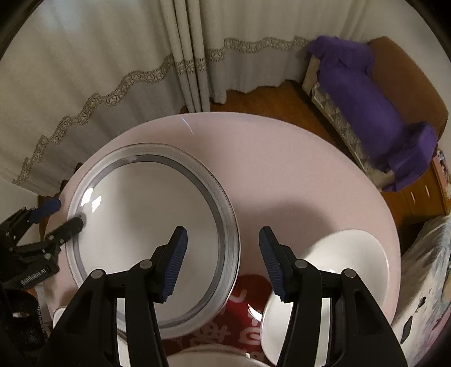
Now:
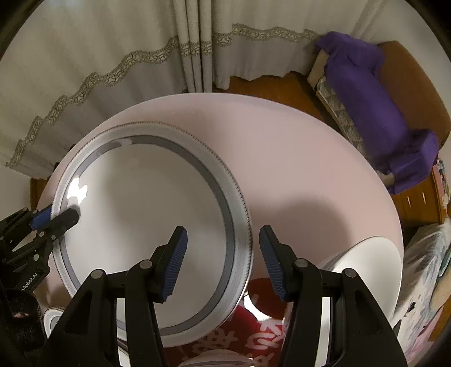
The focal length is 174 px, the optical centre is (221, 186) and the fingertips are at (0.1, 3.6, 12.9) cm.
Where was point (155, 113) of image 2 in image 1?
[157, 135]
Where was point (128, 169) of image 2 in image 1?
[134, 182]
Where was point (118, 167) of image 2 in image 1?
[126, 181]
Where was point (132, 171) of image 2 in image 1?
[138, 184]
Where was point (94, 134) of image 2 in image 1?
[102, 154]
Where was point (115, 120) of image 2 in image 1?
[120, 140]
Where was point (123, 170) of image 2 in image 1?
[130, 183]
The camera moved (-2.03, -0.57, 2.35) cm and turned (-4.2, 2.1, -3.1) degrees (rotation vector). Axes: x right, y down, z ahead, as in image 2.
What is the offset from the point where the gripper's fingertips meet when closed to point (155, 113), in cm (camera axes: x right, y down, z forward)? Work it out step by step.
Match in image 1: (157, 135)
Lens distortion: too large to triangulate
Estimated depth ≈ 14.7 cm
Right of the camera ≈ -6.3 cm
Down from the camera ≈ -6.9 cm
Offset = (right, down, depth) − fingertips = (-6.3, -6.9, 14.7) − (0.1, 3.6, 12.9) = (-6.4, -10.5, 1.8) cm
Between the fingers? no
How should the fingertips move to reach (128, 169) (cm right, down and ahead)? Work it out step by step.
Match in image 1: (134, 182)
Lens distortion: too large to triangulate
Estimated depth ≈ 13.7 cm
Right of the camera ≈ -8.2 cm
Down from the camera ≈ -1.5 cm
Offset = (right, down, depth) − fingertips = (-8.2, -1.5, 13.7) − (0.1, 3.6, 12.9) = (-8.3, -5.1, 0.8) cm
Between the fingers? no
